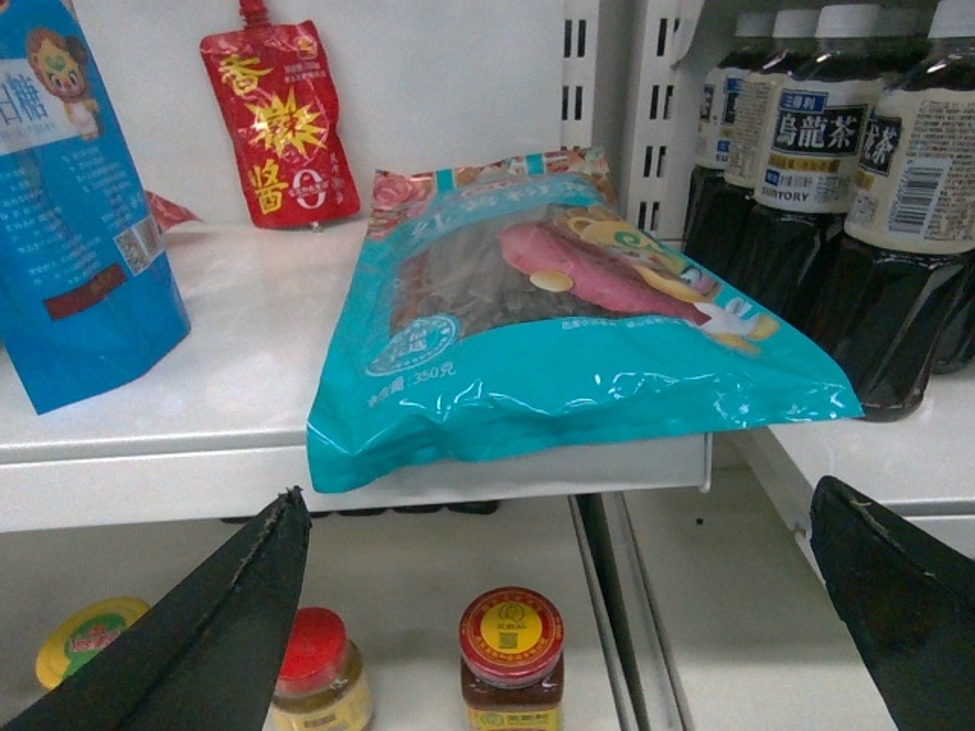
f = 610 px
The lateral and vertical move bringing the gripper in line with the red-lidded jar at column 509, row 661 is 0.002 m left and 0.268 m down.
Straight-line range from the fingertips to the teal snack bag at column 564, row 319: 0.159 m.
Projected onto the approach axis, the distance from the fingertips to the red-lidded jar at column 509, row 661 comes to 0.162 m.
